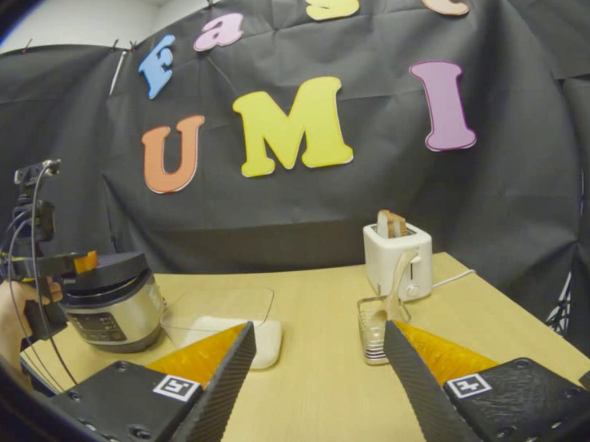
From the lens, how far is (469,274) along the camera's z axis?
568 millimetres

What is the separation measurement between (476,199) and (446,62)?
47.0 centimetres

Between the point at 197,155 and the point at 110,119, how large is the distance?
65.6 centimetres

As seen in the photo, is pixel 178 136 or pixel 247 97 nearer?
pixel 247 97

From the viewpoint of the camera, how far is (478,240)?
646 mm

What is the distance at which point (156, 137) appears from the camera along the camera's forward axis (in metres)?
0.914

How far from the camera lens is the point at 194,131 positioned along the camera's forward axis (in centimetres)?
86.3

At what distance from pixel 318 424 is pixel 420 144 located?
0.729 m

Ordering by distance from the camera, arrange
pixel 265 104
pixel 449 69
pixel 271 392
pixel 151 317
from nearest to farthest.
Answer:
1. pixel 271 392
2. pixel 151 317
3. pixel 449 69
4. pixel 265 104

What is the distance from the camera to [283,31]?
0.689 meters

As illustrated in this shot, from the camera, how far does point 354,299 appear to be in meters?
0.589

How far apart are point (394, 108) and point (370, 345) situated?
65.0cm

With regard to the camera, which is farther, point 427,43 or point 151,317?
point 427,43

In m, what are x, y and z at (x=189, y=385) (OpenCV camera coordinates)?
(-0.037, 0.062, 0.066)

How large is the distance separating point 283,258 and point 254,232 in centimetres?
13.8

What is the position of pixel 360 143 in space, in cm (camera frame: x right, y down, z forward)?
(17.8, -24.6, 68.3)

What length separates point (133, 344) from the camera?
0.395m

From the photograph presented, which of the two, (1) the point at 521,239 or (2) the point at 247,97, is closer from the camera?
(1) the point at 521,239

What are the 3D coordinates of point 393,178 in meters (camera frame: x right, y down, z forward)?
(0.270, -0.136, 0.677)

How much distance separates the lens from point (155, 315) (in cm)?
45.2

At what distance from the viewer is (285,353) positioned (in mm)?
417

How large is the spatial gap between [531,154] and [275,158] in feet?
2.575

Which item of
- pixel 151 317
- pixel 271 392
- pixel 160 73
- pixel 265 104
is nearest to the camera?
pixel 271 392
